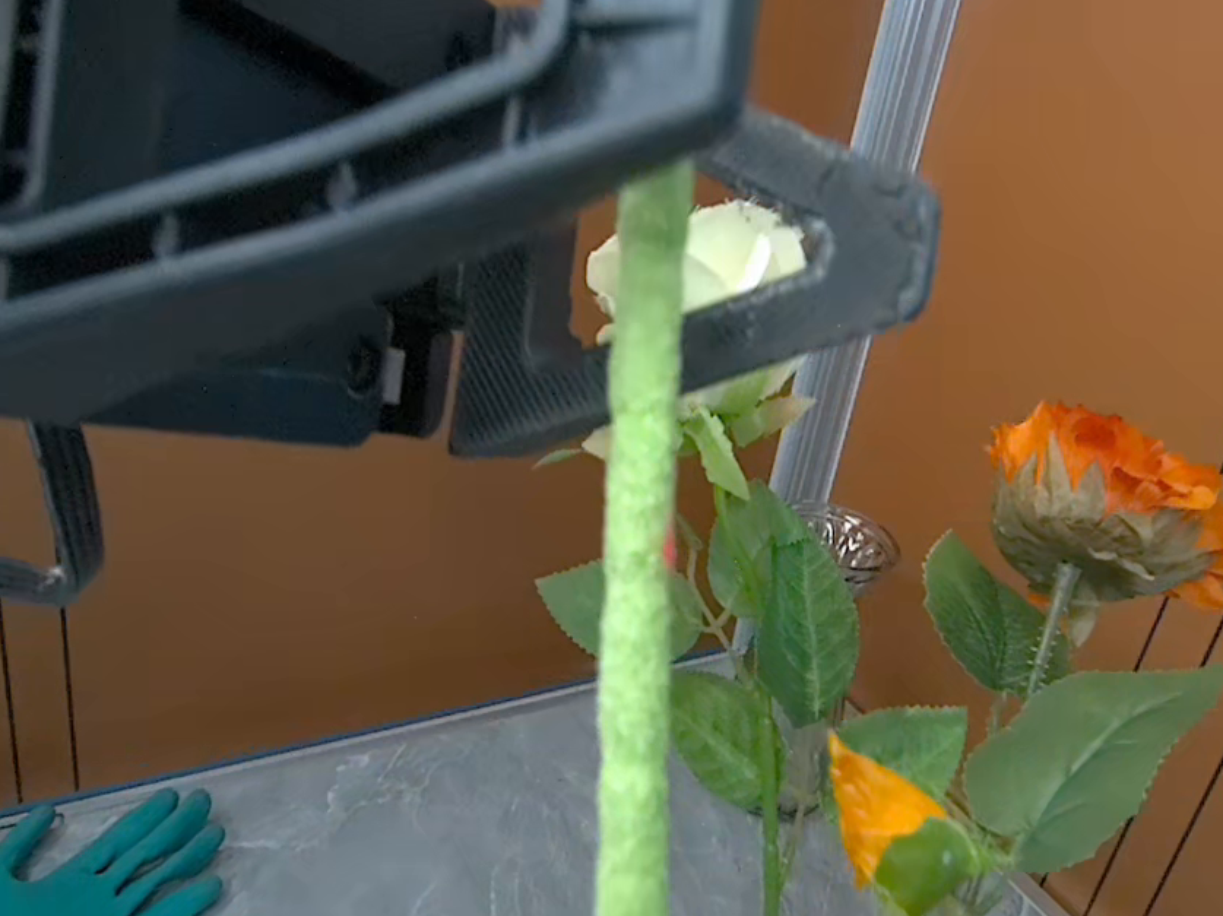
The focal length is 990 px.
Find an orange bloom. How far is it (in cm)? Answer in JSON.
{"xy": [1121, 510], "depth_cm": 32.5}
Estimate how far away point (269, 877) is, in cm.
63.5
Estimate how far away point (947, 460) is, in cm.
83.1
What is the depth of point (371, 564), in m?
0.77
